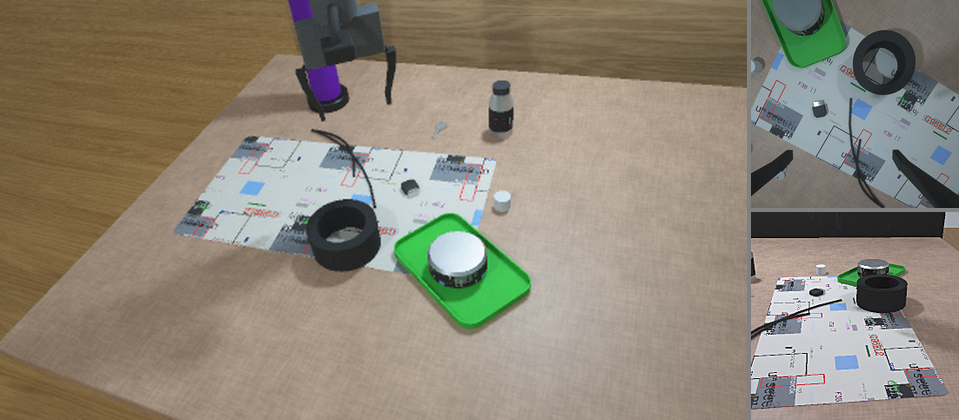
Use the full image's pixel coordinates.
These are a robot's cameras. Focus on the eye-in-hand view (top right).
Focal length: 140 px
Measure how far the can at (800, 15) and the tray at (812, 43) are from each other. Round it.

5 centimeters

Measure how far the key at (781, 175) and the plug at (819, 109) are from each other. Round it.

19 centimeters

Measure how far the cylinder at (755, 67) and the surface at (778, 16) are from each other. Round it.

10 centimeters

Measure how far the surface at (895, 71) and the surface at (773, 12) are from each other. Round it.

27 centimeters

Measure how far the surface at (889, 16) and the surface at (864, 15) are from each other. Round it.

5 centimeters

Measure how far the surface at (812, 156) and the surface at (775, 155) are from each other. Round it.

9 centimeters

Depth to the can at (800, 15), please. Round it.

24 centimeters

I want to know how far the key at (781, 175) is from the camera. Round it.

32 centimeters

